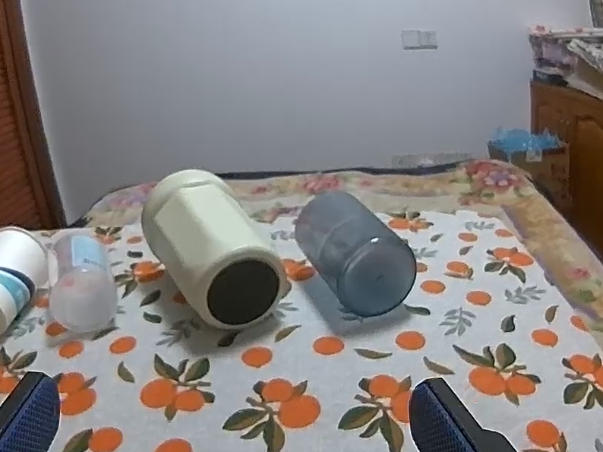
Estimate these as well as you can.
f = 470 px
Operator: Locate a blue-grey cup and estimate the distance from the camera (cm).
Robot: column 353, row 251, 30.7 centimeters
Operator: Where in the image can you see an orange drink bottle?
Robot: not visible
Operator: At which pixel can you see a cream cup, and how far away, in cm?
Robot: column 217, row 259, 29.9 centimeters
